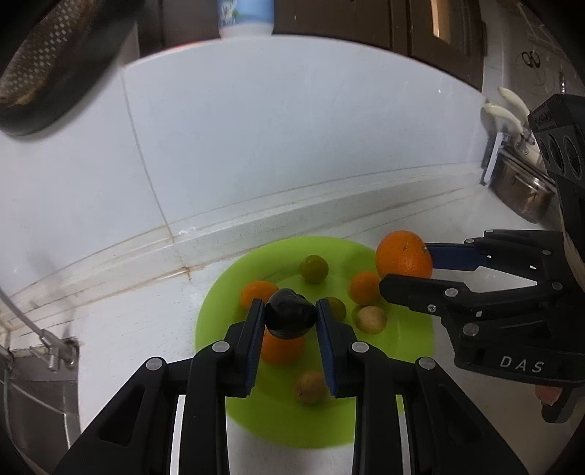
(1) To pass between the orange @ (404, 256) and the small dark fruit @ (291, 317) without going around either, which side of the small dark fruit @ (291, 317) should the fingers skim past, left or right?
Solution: Right.
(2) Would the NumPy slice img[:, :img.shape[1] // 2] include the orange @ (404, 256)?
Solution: No.
